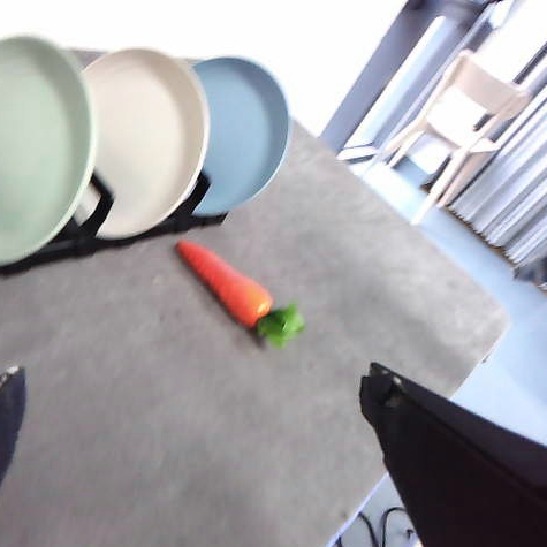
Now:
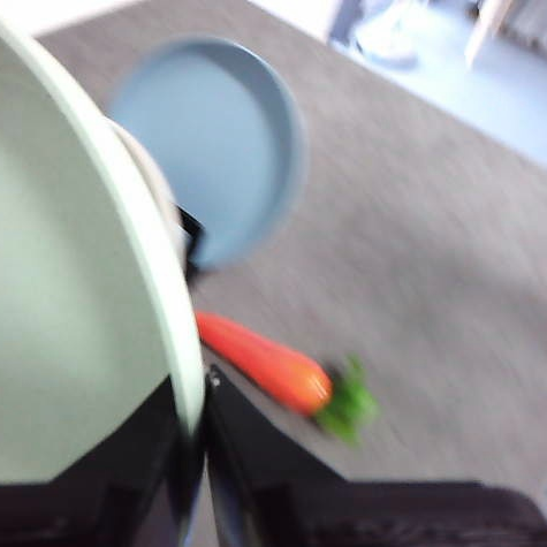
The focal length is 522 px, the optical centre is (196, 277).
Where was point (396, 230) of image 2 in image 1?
[336, 254]
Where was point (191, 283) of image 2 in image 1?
[185, 228]
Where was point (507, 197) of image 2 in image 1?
[418, 265]
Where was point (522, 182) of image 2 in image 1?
[431, 261]
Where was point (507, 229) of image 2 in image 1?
[413, 282]
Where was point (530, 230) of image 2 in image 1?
[429, 289]
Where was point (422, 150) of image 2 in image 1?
[365, 217]
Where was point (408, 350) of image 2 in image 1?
[327, 321]
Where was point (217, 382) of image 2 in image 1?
on the gripper
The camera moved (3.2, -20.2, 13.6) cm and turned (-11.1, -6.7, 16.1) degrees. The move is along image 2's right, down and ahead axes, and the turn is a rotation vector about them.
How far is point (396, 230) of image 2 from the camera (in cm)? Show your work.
Match in image 1: (336, 254)
Lens distortion: small
Corrected for the turn = (336, 254) rotated by (11.1, 6.7, -16.1) degrees = (382, 98)
Disparity in y = 98 - 230 = -132 px
Pixels from centre = 98 - 277 = -179 px
Depth = (focal length * move down - pixels from centre * move ahead) / disparity = (522 * (-20.2) - (-179) * 13.6) / (-132) = (-10544.4 - (-2434.4)) / (-132) = -8110 / (-132) = 61.4 cm
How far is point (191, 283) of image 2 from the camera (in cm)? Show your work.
Match in image 1: (185, 228)
Lens distortion: small
Corrected for the turn = (185, 228) rotated by (11.1, 6.7, -16.1) degrees = (218, 120)
Disparity in y = 120 - 283 = -163 px
Pixels from centre = 120 - 277 = -157 px
Depth = (focal length * move down - pixels from centre * move ahead) / disparity = (522 * (-20.2) - (-157) * 13.6) / (-163) = (-10544.4 - (-2135.2)) / (-163) = -8409.2 / (-163) = 51.6 cm
